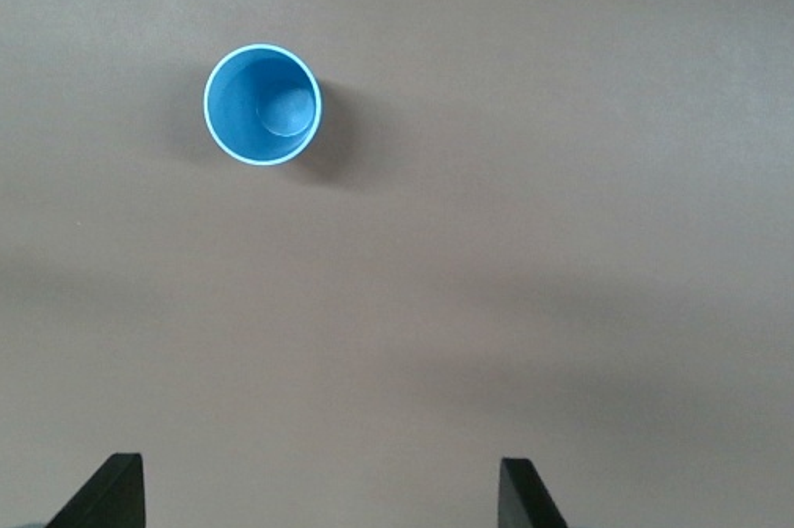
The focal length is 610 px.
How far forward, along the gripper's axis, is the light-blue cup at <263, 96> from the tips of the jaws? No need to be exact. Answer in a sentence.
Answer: Along where the gripper points, the separation between its tips and the light-blue cup at <263, 96> is 35 cm.
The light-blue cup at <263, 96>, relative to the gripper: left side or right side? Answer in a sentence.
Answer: With respect to the fingers, the light-blue cup at <263, 96> is located on the left.
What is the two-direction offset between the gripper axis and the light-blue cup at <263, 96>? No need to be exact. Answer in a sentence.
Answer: It's 7 cm to the left and 14 cm up in the gripper's frame.
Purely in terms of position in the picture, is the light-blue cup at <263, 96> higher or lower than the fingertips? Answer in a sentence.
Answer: In the picture, the light-blue cup at <263, 96> appears higher than the fingertips.
